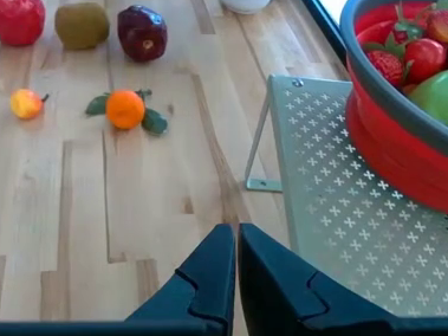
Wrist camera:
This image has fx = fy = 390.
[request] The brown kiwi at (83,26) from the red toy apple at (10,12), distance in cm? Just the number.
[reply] 8.9
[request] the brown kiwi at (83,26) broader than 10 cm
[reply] No.
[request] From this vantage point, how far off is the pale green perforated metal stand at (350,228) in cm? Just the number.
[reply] 23.5
